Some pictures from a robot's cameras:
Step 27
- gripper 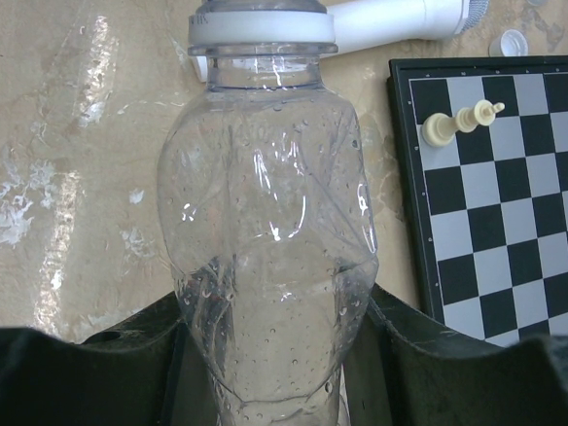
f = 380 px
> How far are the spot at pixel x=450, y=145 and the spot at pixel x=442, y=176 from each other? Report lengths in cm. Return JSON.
{"result_cm": 2.7}
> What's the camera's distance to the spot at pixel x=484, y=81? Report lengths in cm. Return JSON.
{"result_cm": 31.6}
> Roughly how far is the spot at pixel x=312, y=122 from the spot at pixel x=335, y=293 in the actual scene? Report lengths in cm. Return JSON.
{"result_cm": 3.5}
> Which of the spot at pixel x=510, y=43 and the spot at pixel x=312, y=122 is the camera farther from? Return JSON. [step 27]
{"result": "spot at pixel x=510, y=43"}
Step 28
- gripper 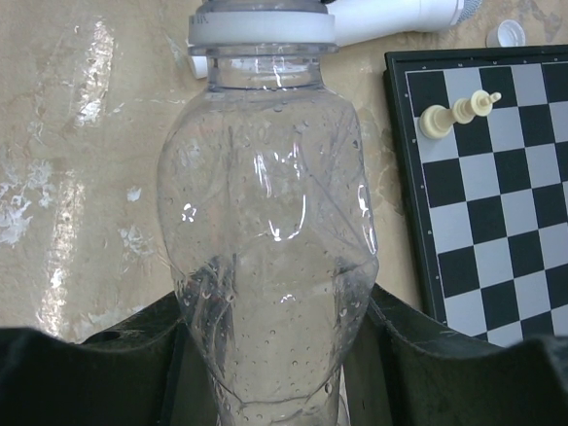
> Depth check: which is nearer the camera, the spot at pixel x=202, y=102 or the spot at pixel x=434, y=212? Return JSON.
{"result": "spot at pixel x=202, y=102"}
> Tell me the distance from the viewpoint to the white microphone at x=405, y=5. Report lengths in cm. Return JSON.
{"result_cm": 27.7}
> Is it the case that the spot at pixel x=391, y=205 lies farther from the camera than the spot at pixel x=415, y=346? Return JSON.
{"result": true}
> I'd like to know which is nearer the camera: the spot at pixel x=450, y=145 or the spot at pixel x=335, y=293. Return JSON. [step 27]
{"result": "spot at pixel x=335, y=293"}
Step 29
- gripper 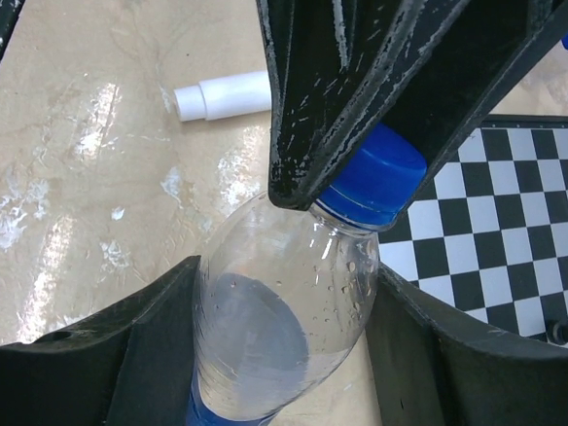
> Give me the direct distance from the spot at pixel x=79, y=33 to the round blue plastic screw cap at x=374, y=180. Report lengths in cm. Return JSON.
{"result_cm": 31.1}
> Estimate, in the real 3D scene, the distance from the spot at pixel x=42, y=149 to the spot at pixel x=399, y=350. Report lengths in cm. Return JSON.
{"result_cm": 28.9}
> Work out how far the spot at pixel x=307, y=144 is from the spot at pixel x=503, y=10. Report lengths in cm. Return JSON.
{"result_cm": 5.4}
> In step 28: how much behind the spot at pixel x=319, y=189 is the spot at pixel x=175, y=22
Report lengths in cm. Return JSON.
{"result_cm": 18.9}
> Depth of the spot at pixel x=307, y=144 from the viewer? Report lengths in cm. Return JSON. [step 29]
{"result_cm": 8.7}
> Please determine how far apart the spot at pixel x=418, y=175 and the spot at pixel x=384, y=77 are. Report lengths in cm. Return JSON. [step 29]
{"result_cm": 2.9}
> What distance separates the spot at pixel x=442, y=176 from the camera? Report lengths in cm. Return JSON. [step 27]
{"result_cm": 29.9}
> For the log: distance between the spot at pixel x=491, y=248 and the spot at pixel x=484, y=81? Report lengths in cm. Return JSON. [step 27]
{"result_cm": 13.9}
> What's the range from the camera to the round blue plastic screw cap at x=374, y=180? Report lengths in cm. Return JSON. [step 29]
{"result_cm": 9.1}
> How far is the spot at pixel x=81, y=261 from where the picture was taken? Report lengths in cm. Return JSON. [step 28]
{"result_cm": 24.1}
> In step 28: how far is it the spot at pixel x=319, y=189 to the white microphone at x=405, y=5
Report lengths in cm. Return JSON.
{"result_cm": 26.1}
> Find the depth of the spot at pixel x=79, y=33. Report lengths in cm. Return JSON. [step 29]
{"result_cm": 30.3}
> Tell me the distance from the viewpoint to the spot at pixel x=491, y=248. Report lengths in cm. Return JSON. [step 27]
{"result_cm": 31.0}
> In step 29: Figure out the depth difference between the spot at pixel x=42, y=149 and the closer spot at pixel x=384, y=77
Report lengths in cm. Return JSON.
{"result_cm": 20.6}
